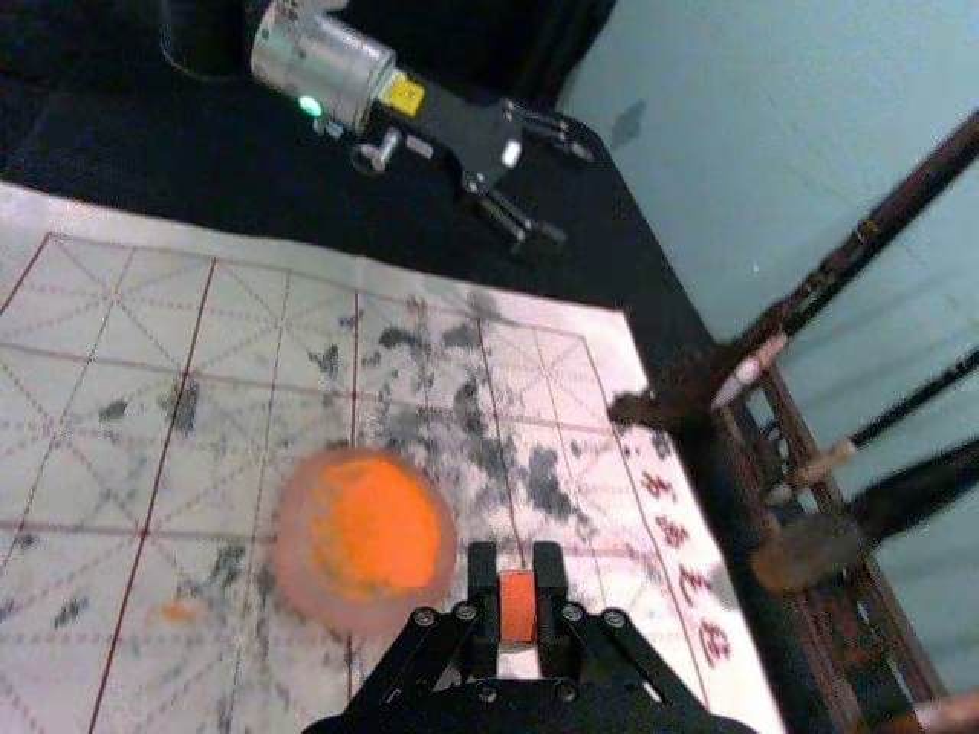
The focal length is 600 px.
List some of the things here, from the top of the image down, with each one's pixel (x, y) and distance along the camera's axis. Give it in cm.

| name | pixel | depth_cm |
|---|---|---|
| black cylindrical container | [201, 38] | 36.4 |
| calligraphy brush | [684, 393] | 44.0 |
| white calligraphy grid paper | [159, 404] | 32.9 |
| bowl with orange paint | [364, 540] | 30.8 |
| calligraphy brush | [813, 548] | 30.0 |
| wooden brush rack | [863, 612] | 30.6 |

